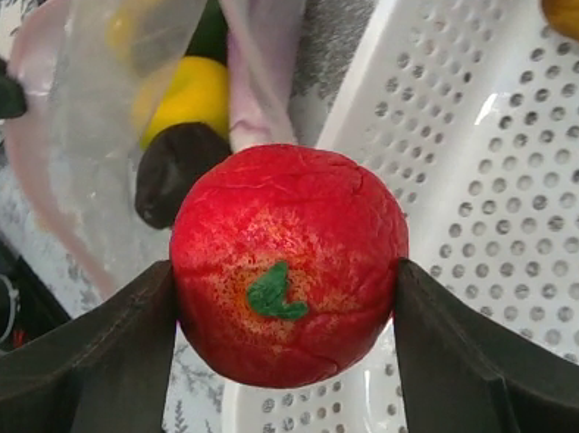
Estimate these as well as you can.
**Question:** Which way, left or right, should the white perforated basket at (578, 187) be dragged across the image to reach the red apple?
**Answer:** left

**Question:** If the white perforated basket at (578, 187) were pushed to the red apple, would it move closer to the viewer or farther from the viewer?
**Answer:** closer

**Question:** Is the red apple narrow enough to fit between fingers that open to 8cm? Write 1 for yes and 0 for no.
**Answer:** 1

